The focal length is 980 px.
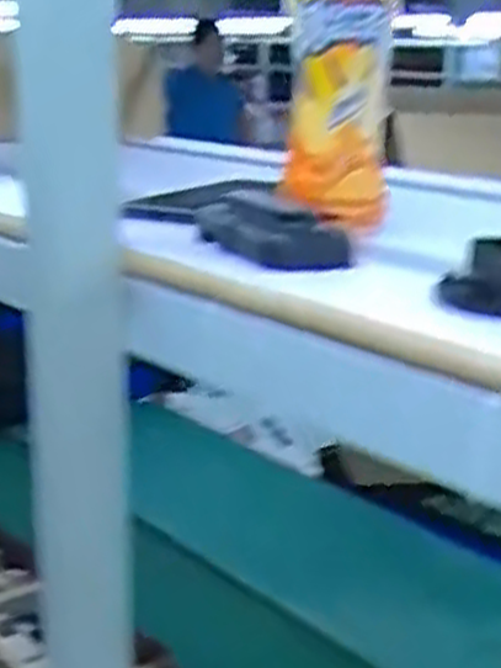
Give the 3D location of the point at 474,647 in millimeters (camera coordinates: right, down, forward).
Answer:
(289, 405, 1223)

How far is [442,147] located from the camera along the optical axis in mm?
1903

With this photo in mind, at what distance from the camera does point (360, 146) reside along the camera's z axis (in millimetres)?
572

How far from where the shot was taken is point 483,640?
122.1 cm

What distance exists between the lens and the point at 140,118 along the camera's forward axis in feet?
4.499

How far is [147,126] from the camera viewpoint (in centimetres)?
141.5

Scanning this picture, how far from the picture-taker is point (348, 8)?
1.800 ft

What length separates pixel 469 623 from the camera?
1230mm

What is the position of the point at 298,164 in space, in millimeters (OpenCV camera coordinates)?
(28, -98, 572)

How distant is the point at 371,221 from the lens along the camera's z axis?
58.5cm

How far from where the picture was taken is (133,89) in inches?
53.48

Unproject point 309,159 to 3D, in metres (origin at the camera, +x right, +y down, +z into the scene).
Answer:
(0.035, -0.101, 0.574)
